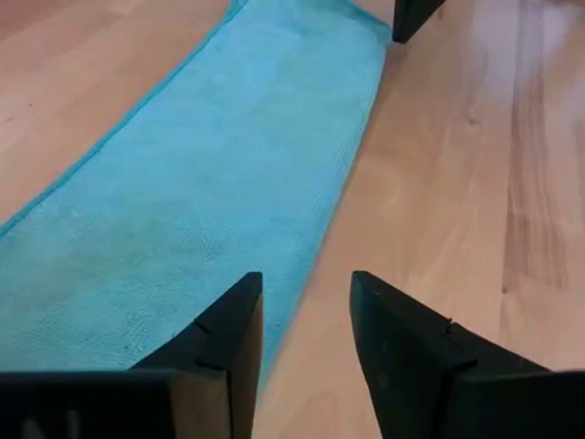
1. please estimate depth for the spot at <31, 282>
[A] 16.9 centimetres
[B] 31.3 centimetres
[A] 16.9 centimetres
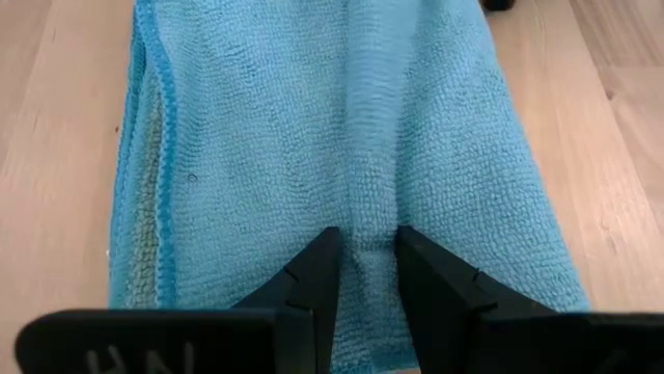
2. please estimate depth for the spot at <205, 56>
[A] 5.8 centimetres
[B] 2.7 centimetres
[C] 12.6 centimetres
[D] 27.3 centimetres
[C] 12.6 centimetres
